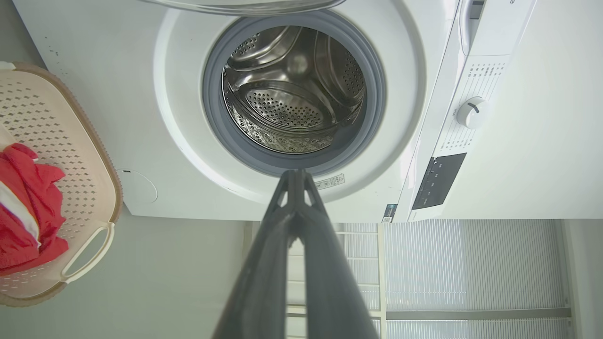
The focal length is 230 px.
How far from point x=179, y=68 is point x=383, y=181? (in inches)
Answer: Roughly 18.5 in.
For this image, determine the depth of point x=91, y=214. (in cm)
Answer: 42.2 cm or so.
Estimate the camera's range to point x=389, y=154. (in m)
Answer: It's about 0.490 m away.
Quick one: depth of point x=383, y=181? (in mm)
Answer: Point x=383, y=181 sits about 518 mm away.
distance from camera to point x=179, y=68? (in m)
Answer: Close to 0.414 m.
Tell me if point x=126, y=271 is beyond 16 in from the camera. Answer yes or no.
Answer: yes
